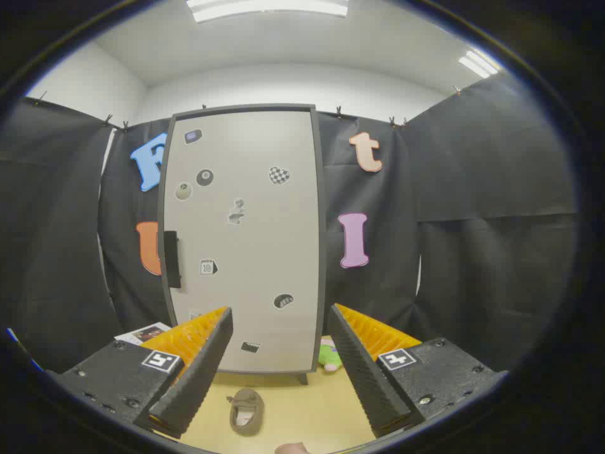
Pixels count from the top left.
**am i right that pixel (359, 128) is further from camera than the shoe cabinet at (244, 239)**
Yes

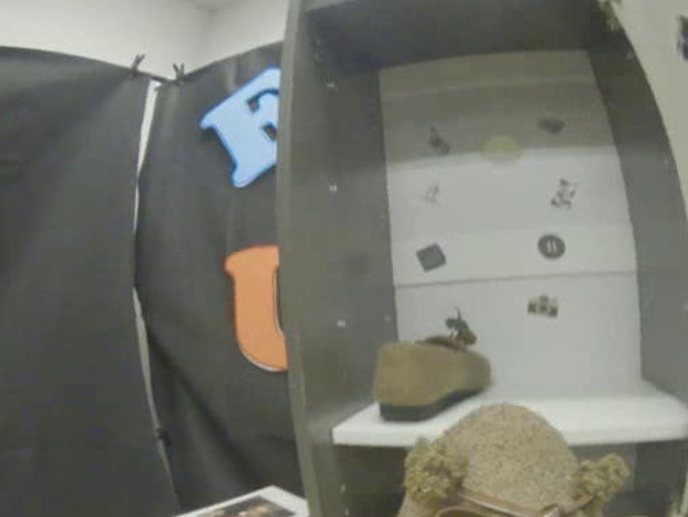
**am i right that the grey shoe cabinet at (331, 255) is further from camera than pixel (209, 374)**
No

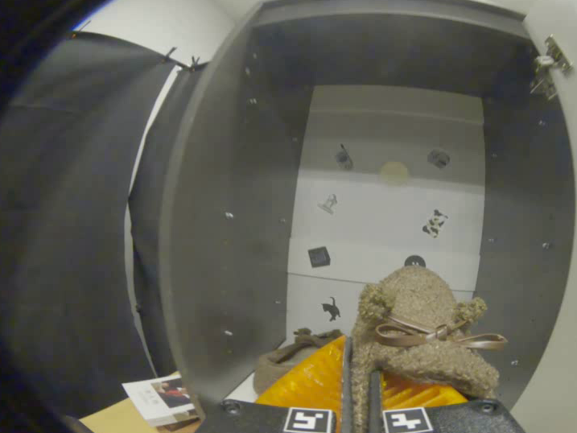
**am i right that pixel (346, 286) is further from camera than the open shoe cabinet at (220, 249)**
Yes

